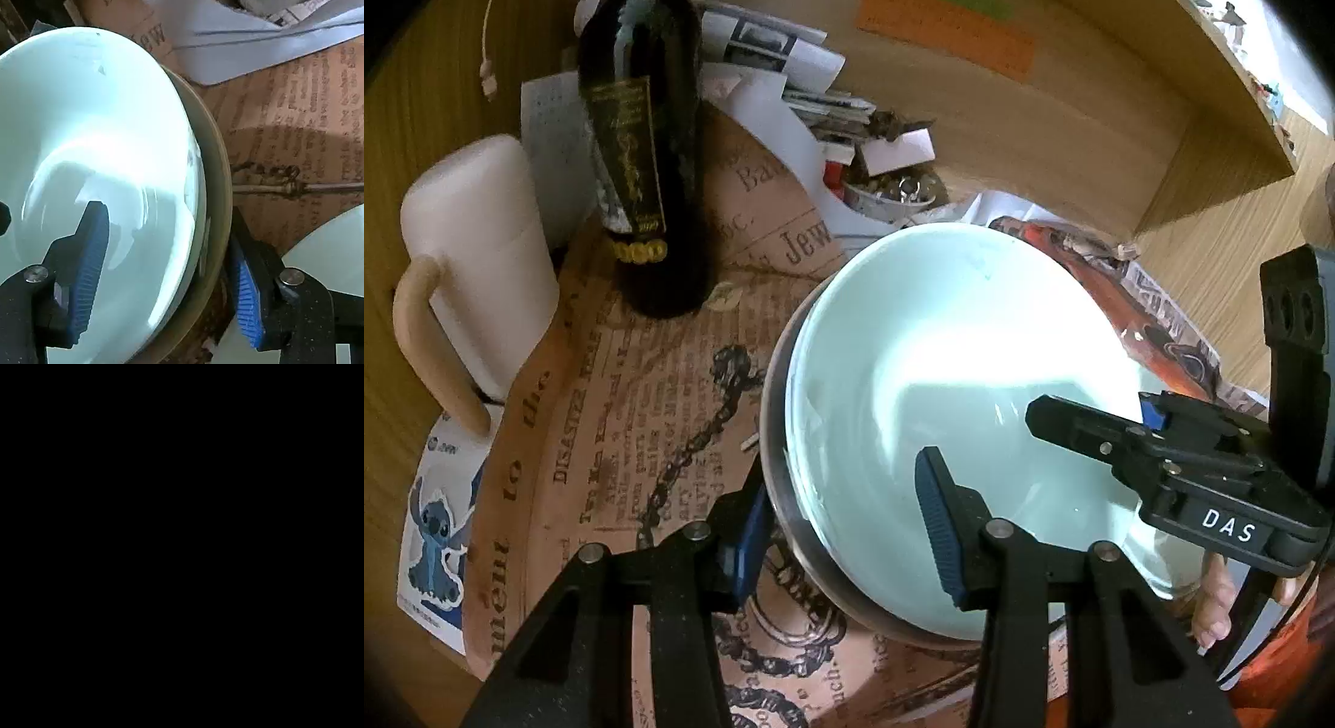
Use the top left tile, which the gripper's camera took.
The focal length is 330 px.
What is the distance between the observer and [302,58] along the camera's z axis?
0.825ft

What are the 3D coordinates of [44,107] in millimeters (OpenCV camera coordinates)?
(-67, -35, 147)

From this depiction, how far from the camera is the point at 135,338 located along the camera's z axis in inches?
3.30

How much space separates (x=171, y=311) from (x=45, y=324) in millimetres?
35

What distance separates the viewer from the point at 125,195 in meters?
0.142

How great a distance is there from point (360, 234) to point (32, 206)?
0.155 m

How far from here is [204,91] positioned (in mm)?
250

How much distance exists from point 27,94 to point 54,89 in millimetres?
15

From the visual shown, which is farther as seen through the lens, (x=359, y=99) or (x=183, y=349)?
(x=359, y=99)

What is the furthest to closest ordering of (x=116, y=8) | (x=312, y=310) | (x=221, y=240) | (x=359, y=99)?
(x=116, y=8) → (x=359, y=99) → (x=221, y=240) → (x=312, y=310)

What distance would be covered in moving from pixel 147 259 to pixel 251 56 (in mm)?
198

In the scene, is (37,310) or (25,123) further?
(25,123)

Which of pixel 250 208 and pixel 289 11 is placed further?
pixel 289 11

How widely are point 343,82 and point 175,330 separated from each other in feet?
0.716

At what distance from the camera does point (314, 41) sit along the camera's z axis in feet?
0.830

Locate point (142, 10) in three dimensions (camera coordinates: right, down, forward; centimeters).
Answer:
(-3.2, -14.0, 24.3)

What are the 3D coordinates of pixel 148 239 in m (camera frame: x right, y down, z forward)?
(-0.013, 0.024, 0.134)

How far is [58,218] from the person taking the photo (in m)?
0.152

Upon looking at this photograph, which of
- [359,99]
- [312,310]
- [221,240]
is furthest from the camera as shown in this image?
[359,99]

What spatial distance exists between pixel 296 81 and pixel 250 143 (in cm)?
7.3

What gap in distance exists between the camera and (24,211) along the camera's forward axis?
15.7 centimetres

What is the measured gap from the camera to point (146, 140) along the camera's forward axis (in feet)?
0.445

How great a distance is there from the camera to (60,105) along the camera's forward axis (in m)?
0.147
